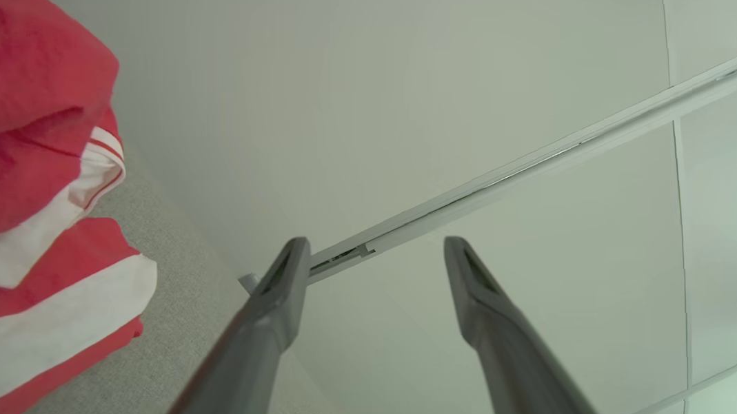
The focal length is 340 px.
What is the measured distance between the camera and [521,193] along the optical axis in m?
0.748

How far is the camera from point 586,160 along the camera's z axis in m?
0.727

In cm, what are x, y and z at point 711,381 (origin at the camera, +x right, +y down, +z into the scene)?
(110.1, 56.2, 95.3)

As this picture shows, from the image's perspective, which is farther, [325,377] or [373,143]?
[325,377]

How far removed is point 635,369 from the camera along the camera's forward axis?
37.37 inches

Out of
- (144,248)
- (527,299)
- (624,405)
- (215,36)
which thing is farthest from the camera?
(624,405)

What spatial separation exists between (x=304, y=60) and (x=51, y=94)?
540 millimetres

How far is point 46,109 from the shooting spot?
0.124 m

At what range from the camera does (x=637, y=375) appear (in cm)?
95.7

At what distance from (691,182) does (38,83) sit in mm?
1087

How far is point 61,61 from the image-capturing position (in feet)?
0.429

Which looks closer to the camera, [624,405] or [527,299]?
[527,299]

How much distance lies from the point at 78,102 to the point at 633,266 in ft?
3.534

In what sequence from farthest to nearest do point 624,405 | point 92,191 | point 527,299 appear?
point 624,405
point 527,299
point 92,191

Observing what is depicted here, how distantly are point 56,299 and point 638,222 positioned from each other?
1.023 metres

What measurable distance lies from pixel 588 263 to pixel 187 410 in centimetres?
96.7

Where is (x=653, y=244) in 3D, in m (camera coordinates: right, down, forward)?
(0.725, 0.095, 0.803)

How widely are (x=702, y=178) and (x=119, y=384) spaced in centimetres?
111.3

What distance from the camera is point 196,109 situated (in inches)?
24.61

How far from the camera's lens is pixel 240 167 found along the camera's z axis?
66.9 centimetres

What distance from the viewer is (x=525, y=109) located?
691 millimetres

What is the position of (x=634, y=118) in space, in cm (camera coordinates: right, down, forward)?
(57.9, -19.5, 70.1)

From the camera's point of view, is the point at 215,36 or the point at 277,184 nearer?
the point at 215,36
